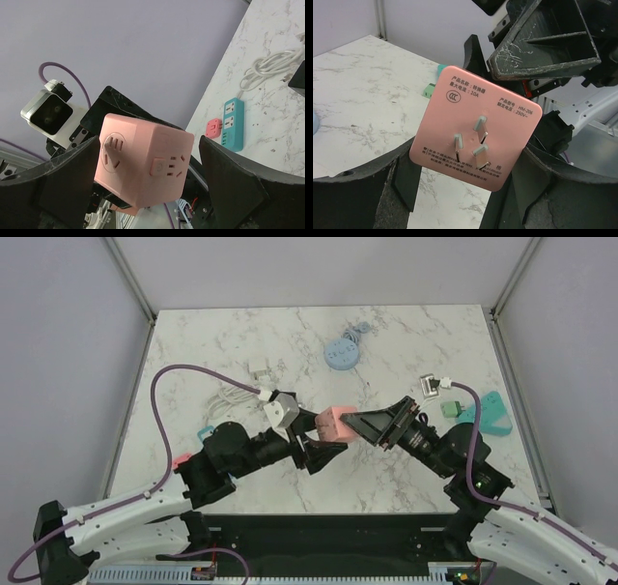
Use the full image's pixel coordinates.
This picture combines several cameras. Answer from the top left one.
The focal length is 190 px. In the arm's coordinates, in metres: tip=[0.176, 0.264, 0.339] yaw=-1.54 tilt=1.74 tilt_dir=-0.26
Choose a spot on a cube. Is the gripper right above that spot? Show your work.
Cube: at (143, 162)
Spot straight below the gripper: (149, 140)
Offset right in the picture ≈ -0.001 m
Offset up in the picture ≈ -0.025 m
Picture right, in the arm's axes = (cos(yaw), sin(yaw)) = (cos(-1.54), sin(-1.54)) = (0.031, -1.000)
Picture up, in the arm's axes = (-sin(yaw), cos(yaw)) = (1.000, 0.031)
Move = offset right × picture right + offset up × picture up = -0.001 × (0.031, -1.000) + (-0.025) × (1.000, 0.031) = (-0.025, 0.000) m
Target = tip + move = (0.176, 0.264) + (-0.025, 0.000) = (0.151, 0.264) m
Length of the move = √((-0.025)² + 0.000²) = 0.025 m
Lined up (within 0.02 m)? 0.025 ≥ 0.02, so no
